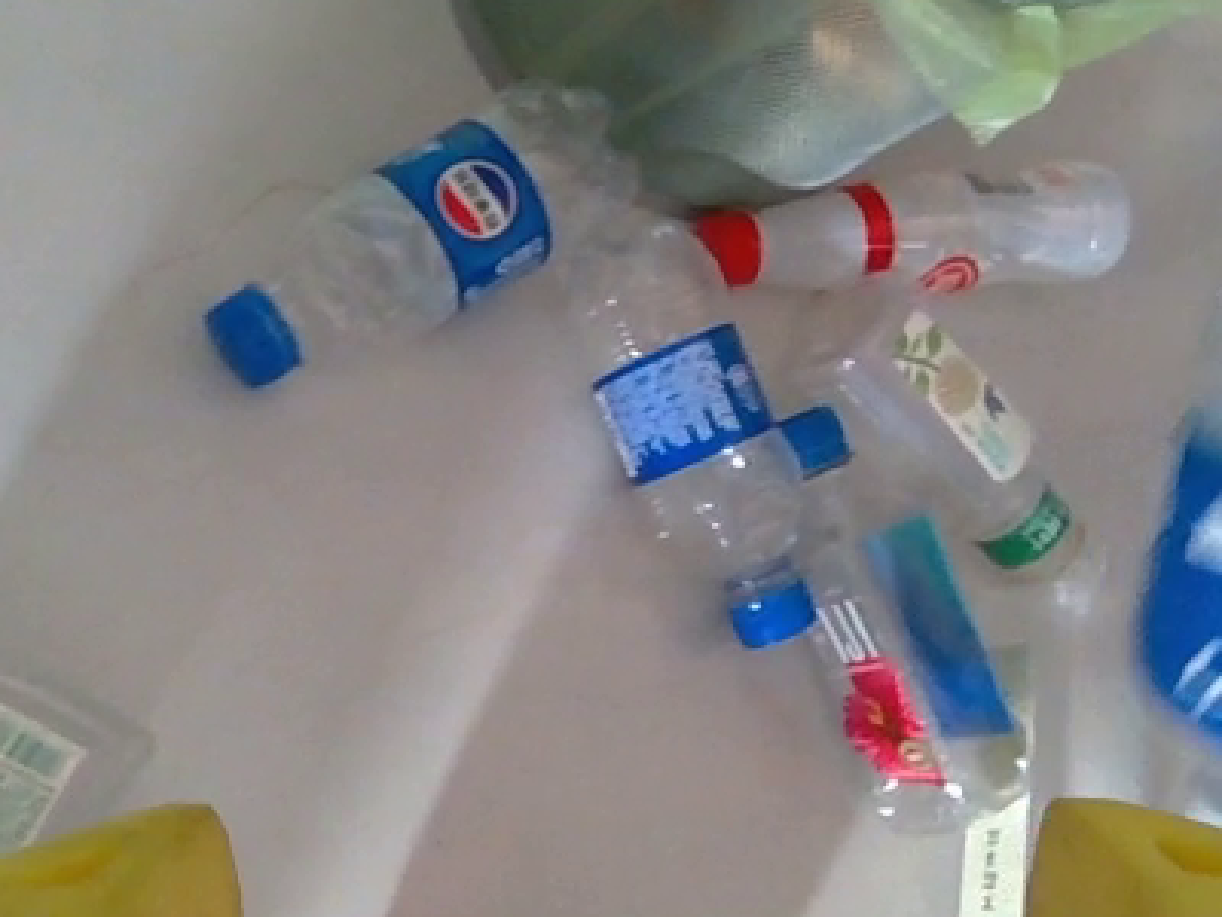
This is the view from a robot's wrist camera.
What's the range from the camera to the shiny blue printed label at pixel 465,175, in cm? Round it. Number only.
40
